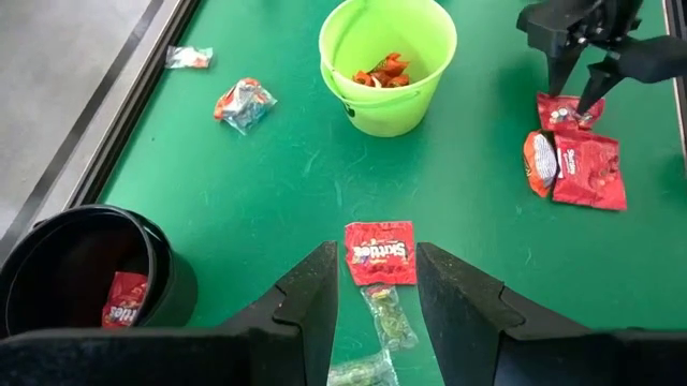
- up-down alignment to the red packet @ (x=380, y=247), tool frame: 13 centimeters down
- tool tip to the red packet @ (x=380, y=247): 29 centimeters
